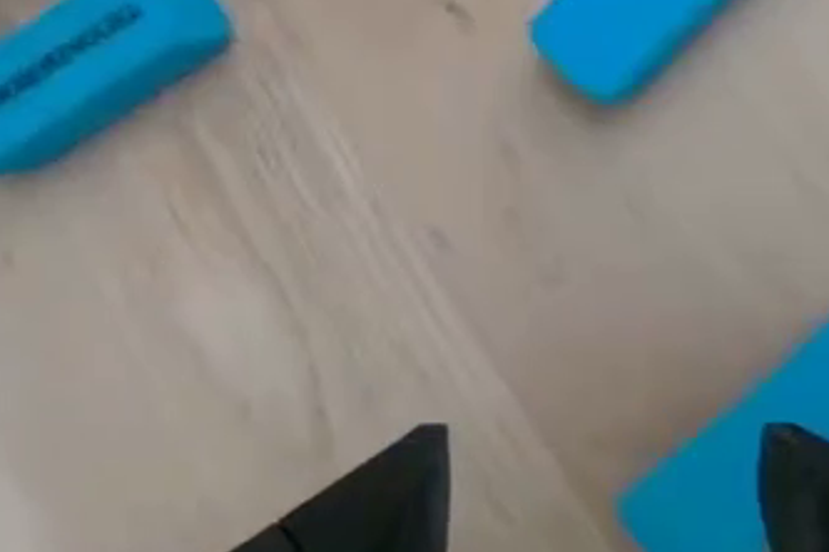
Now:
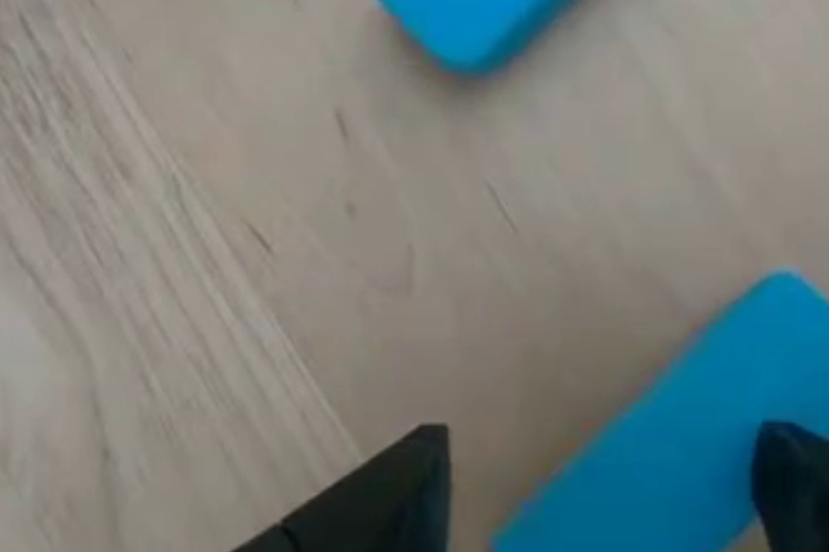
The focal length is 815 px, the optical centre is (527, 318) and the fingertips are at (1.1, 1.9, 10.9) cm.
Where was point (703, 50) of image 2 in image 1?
[800, 83]
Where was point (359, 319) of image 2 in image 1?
[522, 306]
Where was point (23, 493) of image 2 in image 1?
[259, 442]
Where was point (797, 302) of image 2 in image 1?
out of view
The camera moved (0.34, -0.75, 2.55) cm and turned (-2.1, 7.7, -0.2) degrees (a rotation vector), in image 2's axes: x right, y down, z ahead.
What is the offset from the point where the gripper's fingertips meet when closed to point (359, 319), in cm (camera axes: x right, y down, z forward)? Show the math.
Same point in image 1: (522, 306)
Lens distortion: small
Without the rotation = (522, 306) rotated by (2.1, -7.7, 0.2) degrees = (412, 276)
Parallax in x = 412 - 359 = 53 px
Pixels from centre = 412 - 527 = -115 px
Depth = (focal length * move right - pixels from centre * move ahead) / parallax = (815 * 0.34 - (-115) * 2.55) / 53 = (277.1 - (-293.25)) / 53 = 570.35 / 53 = 10.8 cm
Right of the camera = (x - centre x) * depth / focal length = (359 - 527) * 10.8 / 815 = -2.2 cm
Down from the camera = (y - centre y) * depth / focal length = (319 - 318) * 10.8 / 815 = 0.0 cm
Offset = (right, down, depth) - fingertips = (-2.2, 0.0, 10.8) - (1.1, 1.9, 10.9) = (-3.3, -1.9, -0.1) cm
Between the fingers? maybe
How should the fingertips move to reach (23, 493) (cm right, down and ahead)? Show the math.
Same point in image 1: (259, 442)
Lens distortion: small
Without the rotation = (259, 442) rotated by (2.1, -7.7, 0.2) degrees = (133, 416)
Parallax in x = 133 - 23 = 110 px
Pixels from centre = 133 - 527 = -394 px
Depth = (focal length * move right - pixels from centre * move ahead) / parallax = (815 * 0.34 - (-394) * 2.55) / 110 = (277.1 - (-1004.7)) / 110 = 1281.8 / 110 = 11.7 cm
Right of the camera = (x - centre x) * depth / focal length = (23 - 527) * 11.7 / 815 = -7.2 cm
Down from the camera = (y - centre y) * depth / focal length = (493 - 318) * 11.7 / 815 = 2.5 cm
Offset = (right, down, depth) - fingertips = (-7.2, 2.5, 11.7) - (1.1, 1.9, 10.9) = (-8.3, 0.6, 0.8) cm
Between the fingers? no
